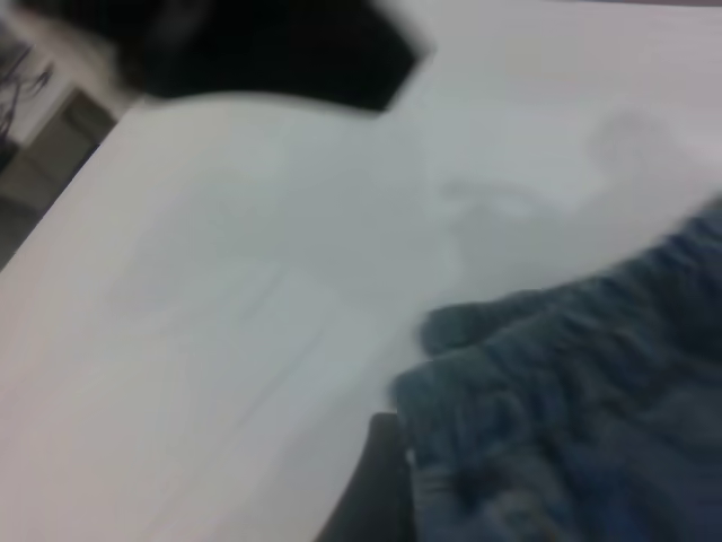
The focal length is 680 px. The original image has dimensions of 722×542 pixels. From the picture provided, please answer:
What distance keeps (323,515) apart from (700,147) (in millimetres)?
247

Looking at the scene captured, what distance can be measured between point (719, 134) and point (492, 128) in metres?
0.127

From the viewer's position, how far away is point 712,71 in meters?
0.331

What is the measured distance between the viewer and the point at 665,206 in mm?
308

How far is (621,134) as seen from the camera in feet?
1.129

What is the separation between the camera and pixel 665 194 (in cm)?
31.1

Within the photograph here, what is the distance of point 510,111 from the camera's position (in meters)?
0.402

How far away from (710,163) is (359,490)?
0.272 meters

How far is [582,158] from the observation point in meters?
0.351

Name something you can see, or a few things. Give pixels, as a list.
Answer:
- gathered waistband (529, 395)

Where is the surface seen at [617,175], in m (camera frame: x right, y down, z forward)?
(0.126, -0.049, 0.332)

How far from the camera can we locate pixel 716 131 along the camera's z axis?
312 mm

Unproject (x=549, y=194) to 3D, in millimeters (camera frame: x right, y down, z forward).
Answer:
(100, -42, 352)

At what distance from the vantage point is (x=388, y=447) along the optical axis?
0.365ft
